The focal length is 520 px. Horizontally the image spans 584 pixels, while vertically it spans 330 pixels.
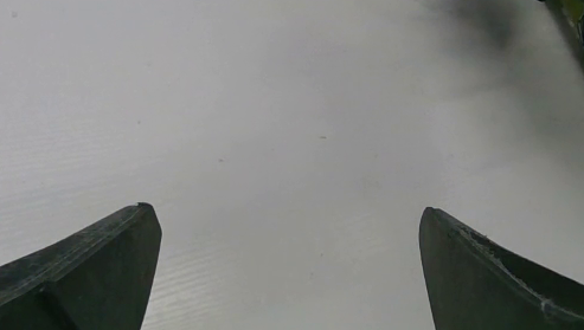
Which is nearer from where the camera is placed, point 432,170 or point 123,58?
point 123,58

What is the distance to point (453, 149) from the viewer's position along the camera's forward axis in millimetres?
474

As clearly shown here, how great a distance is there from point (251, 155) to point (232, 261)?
0.289 ft

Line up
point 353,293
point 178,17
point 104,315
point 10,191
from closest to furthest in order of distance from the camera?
1. point 104,315
2. point 10,191
3. point 353,293
4. point 178,17

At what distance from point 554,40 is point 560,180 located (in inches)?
7.10

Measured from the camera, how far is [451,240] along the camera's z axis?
115mm

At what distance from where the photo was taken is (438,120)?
1.587ft

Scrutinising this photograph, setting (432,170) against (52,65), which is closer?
(52,65)

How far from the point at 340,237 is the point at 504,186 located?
0.175 m

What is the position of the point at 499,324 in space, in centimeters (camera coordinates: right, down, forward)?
(3.5, 2.7, 8.6)

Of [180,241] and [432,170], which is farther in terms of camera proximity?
[432,170]

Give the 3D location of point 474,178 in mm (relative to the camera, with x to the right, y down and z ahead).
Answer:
(168, 12, 468)

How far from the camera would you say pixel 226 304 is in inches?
14.38

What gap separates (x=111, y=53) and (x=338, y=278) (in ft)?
0.836

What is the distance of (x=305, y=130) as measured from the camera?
0.439 meters

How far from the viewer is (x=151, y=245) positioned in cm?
14.8

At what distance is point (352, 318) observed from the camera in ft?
1.265

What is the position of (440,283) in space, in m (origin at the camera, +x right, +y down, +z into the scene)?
(0.036, 0.029, 0.123)

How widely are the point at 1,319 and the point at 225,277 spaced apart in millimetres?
301

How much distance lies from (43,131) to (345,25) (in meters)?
0.286

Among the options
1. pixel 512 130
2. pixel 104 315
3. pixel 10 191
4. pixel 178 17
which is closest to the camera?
pixel 104 315

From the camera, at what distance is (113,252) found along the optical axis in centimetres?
12.0

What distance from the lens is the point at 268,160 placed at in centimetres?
41.9
